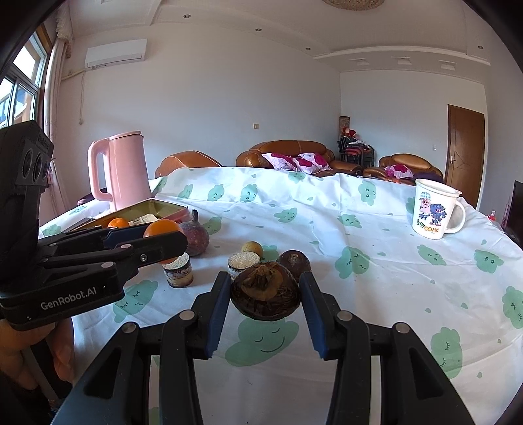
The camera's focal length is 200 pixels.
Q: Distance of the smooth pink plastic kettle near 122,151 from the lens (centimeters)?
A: I'd say 40.4cm.
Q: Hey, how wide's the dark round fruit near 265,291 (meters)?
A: I'd put it at 0.038m.
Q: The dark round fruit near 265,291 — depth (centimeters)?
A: Looks like 10.6cm.
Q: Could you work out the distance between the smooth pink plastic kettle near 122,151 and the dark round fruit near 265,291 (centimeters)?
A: It comes to 52.9cm.
